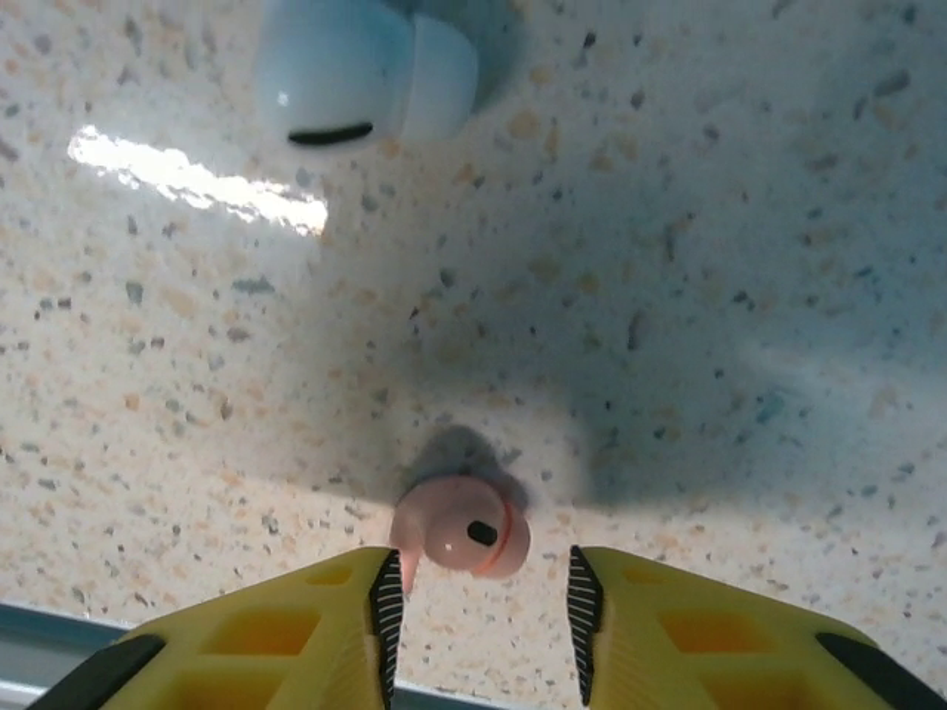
If a scanner read this picture from top to bottom, which of the pink earbud seen at (452, 518) or the white earbud seen at (352, 73) would get scanned first?
the white earbud

In a camera coordinate system whose z axis points into the scene, would the pink earbud seen at (452, 518) sit at a higher z than the white earbud seen at (352, 73)?
yes

Rejecting the object shown lower in the frame, which of the pink earbud seen at (452, 518) or the white earbud seen at (352, 73) would be chosen?
the white earbud

